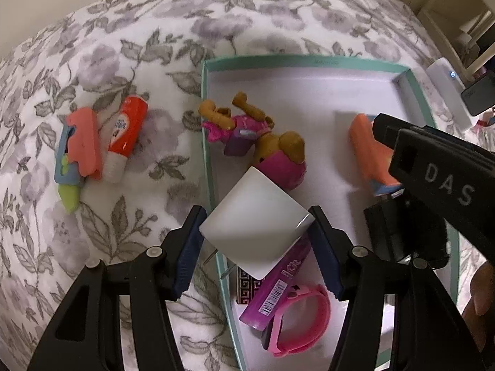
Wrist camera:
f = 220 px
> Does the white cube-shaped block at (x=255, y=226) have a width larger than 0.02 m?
yes
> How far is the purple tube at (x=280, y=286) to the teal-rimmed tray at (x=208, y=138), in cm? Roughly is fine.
Approximately 11 cm.
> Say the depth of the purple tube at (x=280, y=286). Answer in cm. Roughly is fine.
Close to 12 cm.
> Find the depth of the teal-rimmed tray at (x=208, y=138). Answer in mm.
It's roughly 141 mm from the lens.
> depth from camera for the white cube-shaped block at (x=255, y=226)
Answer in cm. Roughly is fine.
That's 9 cm.
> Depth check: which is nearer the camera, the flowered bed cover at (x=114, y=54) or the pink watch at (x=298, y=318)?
That's the pink watch.
